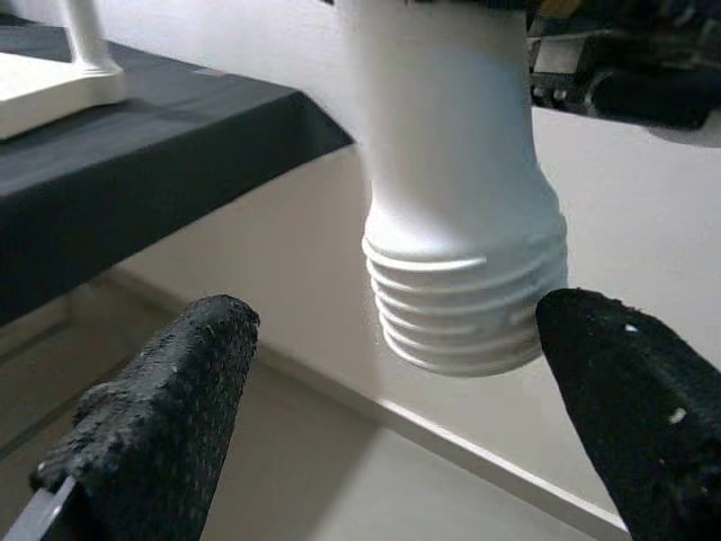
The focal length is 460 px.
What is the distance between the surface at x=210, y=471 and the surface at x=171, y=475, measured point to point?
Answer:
approximately 10 mm
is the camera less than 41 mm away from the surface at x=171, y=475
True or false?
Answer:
false
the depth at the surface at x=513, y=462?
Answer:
approximately 924 mm
